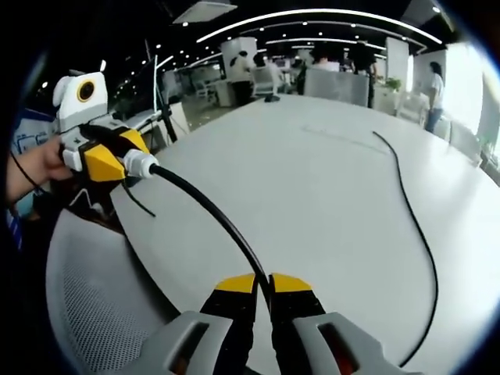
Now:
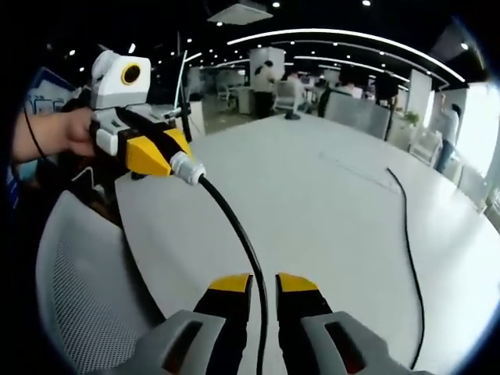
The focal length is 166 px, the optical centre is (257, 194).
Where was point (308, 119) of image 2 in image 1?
[288, 99]
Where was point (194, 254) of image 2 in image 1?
[196, 243]
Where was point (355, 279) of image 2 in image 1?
[358, 241]
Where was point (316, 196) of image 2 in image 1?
[306, 168]
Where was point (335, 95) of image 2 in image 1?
[312, 72]
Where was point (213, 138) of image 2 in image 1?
[195, 134]
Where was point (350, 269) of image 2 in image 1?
[351, 232]
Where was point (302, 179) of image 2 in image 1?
[290, 154]
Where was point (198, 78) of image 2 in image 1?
[174, 81]
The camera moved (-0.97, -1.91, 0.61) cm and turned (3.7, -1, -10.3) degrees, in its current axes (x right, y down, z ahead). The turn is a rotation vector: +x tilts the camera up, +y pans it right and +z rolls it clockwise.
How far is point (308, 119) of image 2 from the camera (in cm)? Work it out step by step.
Same point in image 1: (288, 99)
Lens distortion: too large to triangulate
Depth ≈ 92.9 cm
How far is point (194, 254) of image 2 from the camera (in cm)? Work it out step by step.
Same point in image 1: (196, 243)
Lens distortion: too large to triangulate
Depth ≈ 24.4 cm
